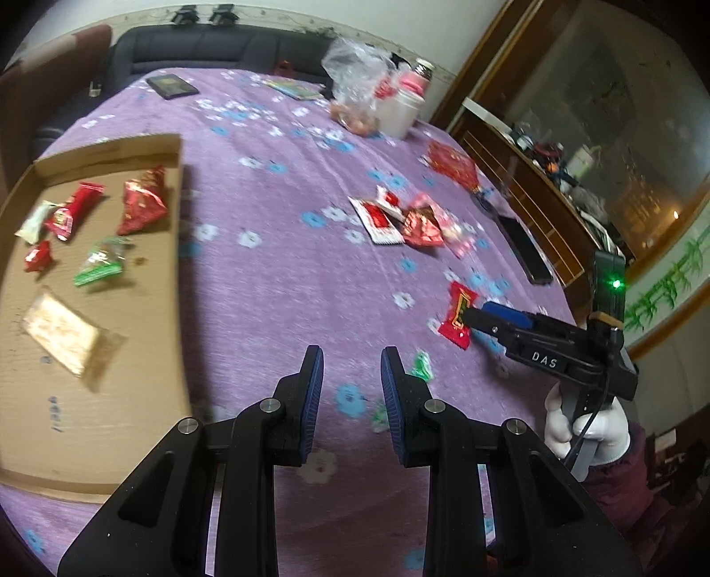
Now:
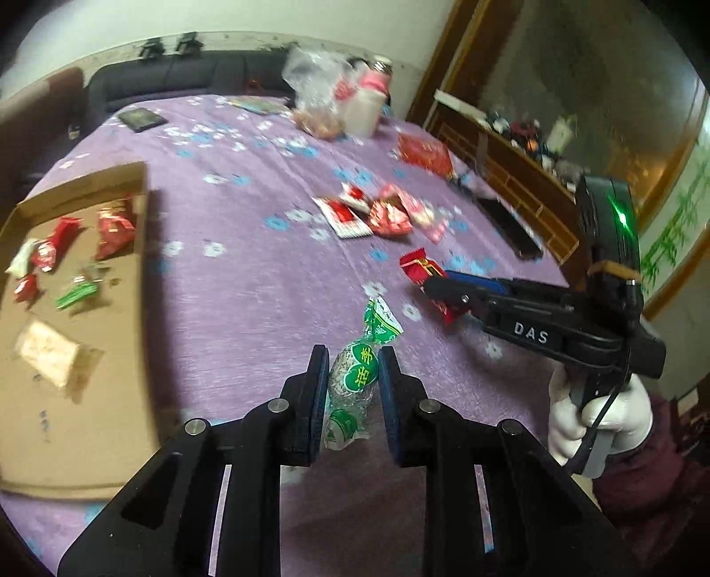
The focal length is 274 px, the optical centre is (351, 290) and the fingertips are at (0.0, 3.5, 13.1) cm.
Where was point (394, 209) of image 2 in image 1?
[428, 221]
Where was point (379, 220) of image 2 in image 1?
[412, 230]
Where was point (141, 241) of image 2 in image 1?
[173, 220]
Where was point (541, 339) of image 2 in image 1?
[551, 365]
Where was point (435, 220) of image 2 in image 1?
[462, 236]
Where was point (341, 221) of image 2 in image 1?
[377, 226]
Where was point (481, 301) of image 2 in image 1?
[508, 333]
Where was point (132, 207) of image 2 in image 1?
[164, 181]
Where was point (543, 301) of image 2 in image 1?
[555, 336]
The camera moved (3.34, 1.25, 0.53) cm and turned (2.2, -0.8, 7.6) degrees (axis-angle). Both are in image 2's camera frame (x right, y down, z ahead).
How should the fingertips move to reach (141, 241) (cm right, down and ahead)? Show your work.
In image 1: (173, 220)
Lens distortion: too large to triangulate
Depth ≈ 15.8 cm
Right of the camera ≈ -15.8 cm
Down from the camera ≈ -3.7 cm
From the fingertips = (right, down, depth) - fingertips = (-15.8, -3.7, 15.8) - (0.0, 3.5, 13.1) = (-15.8, -7.2, 2.7) cm
Between the fingers? no
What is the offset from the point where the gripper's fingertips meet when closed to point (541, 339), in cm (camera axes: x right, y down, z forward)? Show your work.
In image 1: (551, 365)
Lens distortion: too large to triangulate
Depth ≈ 11.4 cm
Right of the camera ≈ 9.7 cm
Down from the camera ≈ 2.5 cm
From the fingertips = (right, down, depth) - fingertips = (9.7, 2.5, 11.4) - (0.0, 3.5, 13.1) = (9.7, -1.0, -1.7) cm
Between the fingers? no
